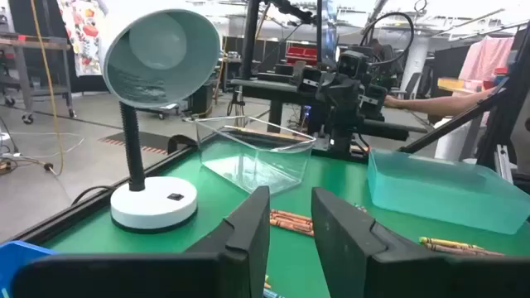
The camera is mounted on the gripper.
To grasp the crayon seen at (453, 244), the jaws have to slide right.
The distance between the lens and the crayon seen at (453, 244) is sixteen inches.
